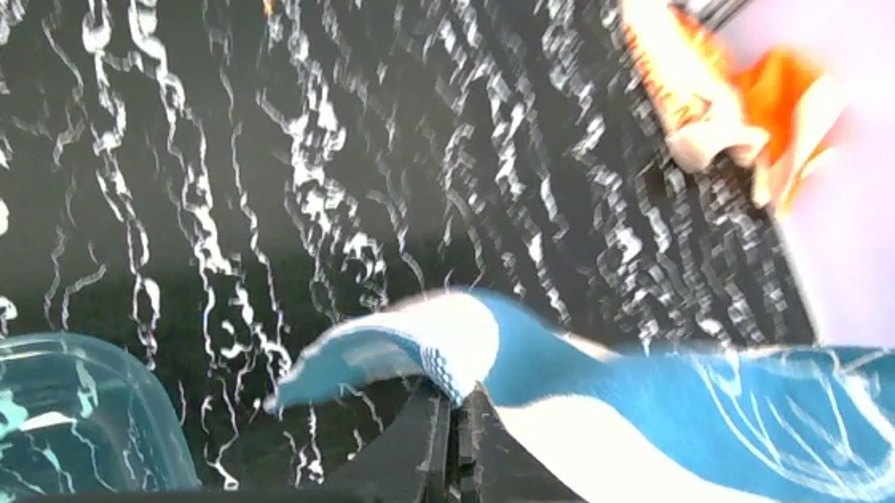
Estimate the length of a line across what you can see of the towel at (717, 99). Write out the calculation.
Physical span ≈ 29.6 cm
Endpoints: (633, 57), (828, 154)
Apparent span = sqrt((828 - 633)^2 + (154 - 57)^2) = 218 px
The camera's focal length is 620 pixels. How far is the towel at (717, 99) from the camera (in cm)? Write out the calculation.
Distance = focal length * physical span / apparent span = 620 * 29.6 / 218 = 84.2 cm
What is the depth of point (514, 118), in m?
0.71
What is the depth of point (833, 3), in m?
0.79
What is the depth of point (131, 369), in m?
0.41
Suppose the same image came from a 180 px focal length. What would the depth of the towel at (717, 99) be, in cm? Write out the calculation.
Distance = focal length * physical span / apparent span = 180 * 29.6 / 218 = 24.4 cm
